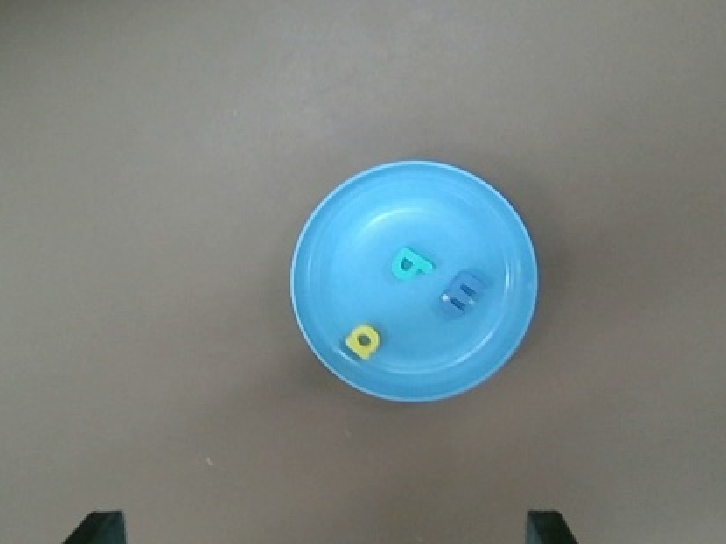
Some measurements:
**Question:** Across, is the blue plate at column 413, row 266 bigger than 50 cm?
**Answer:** No.

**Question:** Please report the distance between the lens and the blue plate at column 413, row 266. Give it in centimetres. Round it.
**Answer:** 56 cm.

